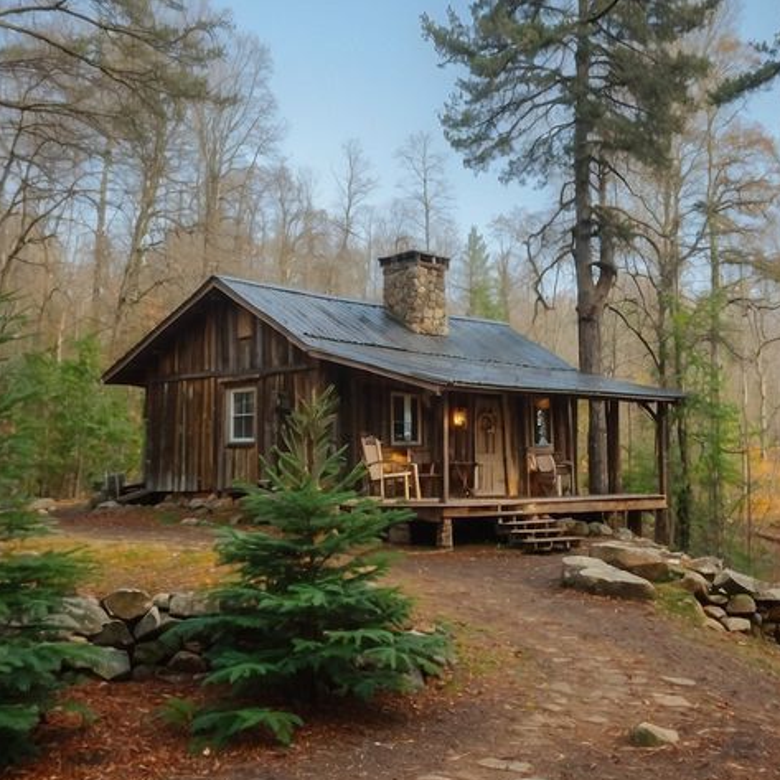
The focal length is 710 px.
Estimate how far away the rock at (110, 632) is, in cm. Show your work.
Opposite edges: (89, 636), (133, 643)
Physical size ~ 35.2 cm
Size in the image = sqrt((133 - 89)**2 + (643 - 636)**2) = 45 px
Distance from the camera = focal length * physical size / size in the image = 710 * 35.2 / 45 = 555.4 cm
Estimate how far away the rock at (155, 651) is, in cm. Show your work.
Opposite edges: (134, 659), (177, 646)
Physical size ~ 36.0 cm
Size in the image = sqrt((177 - 134)**2 + (659 - 646)**2) = 45 px
Distance from the camera = focal length * physical size / size in the image = 710 * 36.0 / 45 = 568.0 cm
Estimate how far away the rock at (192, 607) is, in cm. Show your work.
Opposite edges: (168, 604), (210, 604)
Physical size ~ 35.1 cm
Size in the image = 210 - 168 = 42 px
Distance from the camera = focal length * physical size / size in the image = 710 * 35.1 / 42 = 593.4 cm
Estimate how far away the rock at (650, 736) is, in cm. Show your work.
Opposite edges: (628, 734), (679, 739)
Physical size ~ 33.0 cm
Size in the image = sqrt((679 - 628)**2 + (739 - 734)**2) = 51 px
Distance from the camera = focal length * physical size / size in the image = 710 * 33.0 / 51 = 459.4 cm
